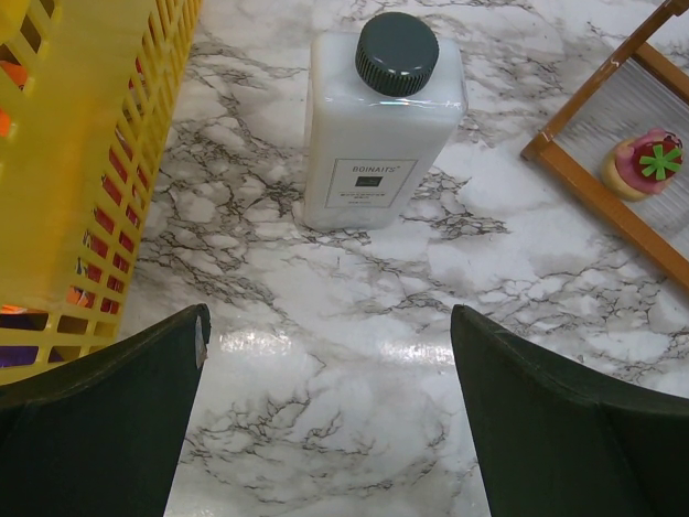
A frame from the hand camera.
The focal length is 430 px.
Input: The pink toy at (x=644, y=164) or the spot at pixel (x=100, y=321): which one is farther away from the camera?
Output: the pink toy at (x=644, y=164)
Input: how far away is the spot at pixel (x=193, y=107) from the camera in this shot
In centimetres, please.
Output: 36.6cm
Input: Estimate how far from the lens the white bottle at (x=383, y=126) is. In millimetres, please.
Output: 209mm
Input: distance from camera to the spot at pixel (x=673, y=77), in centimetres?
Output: 42.0cm
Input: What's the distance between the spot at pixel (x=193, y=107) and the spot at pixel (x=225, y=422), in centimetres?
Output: 25.5cm
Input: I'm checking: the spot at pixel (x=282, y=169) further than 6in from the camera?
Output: yes
